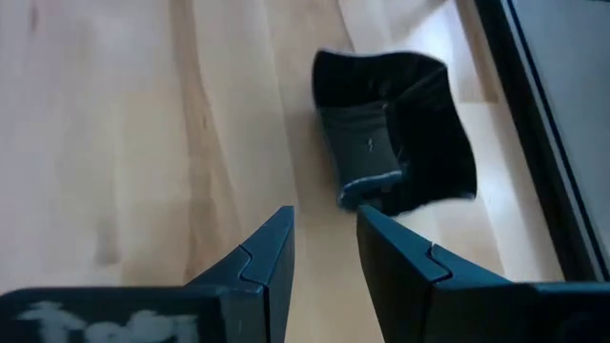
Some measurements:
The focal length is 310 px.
I'd like to know the vertical offset, gripper frame, from my fingers' line to the black rail @ (534, 105). Use cm. Round it. Format: JSON Count down as positive.
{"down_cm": -2}
Would the gripper still be short of the black rail @ (534, 105) after advancing 31 cm in the direction it points? Format: JSON
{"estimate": false}
Should the hand be moved left or right to match up with the black rail @ (534, 105)? Format: JSON
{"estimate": "right"}
The square plate @ (396, 129): nearer than 30 cm to the end effector's fingertips? Format: JSON
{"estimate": true}
